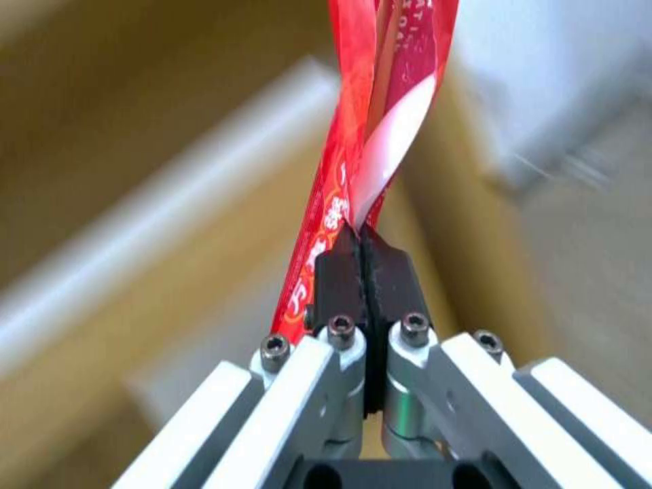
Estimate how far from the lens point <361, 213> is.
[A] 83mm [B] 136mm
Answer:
B
